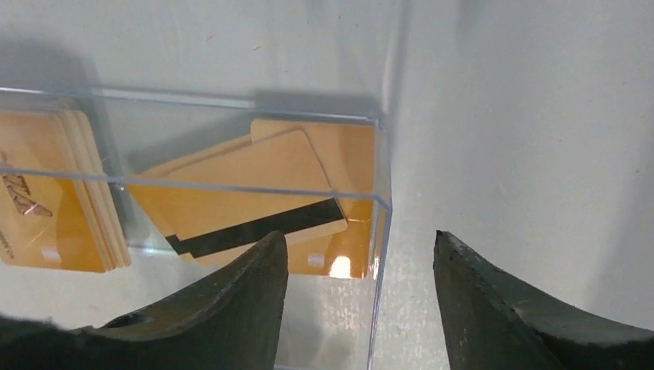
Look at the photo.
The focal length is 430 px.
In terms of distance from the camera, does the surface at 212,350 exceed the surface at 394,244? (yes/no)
no

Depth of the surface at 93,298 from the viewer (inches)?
10.6 inches

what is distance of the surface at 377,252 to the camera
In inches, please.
8.7 inches

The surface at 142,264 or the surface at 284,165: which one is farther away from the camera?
the surface at 142,264

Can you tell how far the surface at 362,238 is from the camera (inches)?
8.2 inches

